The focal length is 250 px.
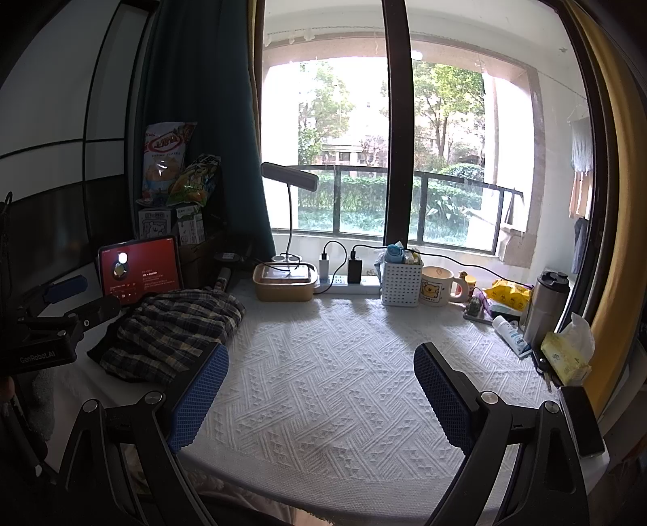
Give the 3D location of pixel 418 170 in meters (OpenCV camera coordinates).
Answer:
(0.828, -0.900, 1.869)

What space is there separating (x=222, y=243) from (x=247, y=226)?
0.305 ft

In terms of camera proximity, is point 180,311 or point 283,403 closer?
point 283,403

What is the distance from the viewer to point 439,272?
0.632 m

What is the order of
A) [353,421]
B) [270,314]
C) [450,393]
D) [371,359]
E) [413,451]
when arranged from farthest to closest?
[270,314] > [371,359] > [353,421] > [413,451] > [450,393]

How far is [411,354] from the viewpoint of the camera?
436mm

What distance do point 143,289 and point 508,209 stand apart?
2.594m

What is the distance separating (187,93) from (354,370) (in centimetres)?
98.9

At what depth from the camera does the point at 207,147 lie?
68.3 cm

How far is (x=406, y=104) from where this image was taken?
0.536 meters

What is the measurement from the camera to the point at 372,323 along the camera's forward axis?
1.775 ft

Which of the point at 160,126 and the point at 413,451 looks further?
the point at 160,126

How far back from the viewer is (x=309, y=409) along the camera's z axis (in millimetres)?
329

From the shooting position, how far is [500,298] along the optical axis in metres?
0.520

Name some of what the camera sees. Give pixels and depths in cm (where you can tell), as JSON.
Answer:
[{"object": "white basket", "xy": [400, 279], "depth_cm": 58.3}, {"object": "mug", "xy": [439, 285], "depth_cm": 57.6}, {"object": "power strip", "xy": [347, 288], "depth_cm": 67.1}, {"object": "steel flask", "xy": [544, 308]}, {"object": "tissue pack", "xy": [566, 356]}]

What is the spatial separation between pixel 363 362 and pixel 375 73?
86.0 centimetres

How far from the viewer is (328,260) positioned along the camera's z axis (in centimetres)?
69.5

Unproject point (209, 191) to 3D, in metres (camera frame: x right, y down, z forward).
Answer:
(-0.324, -0.248, 0.640)
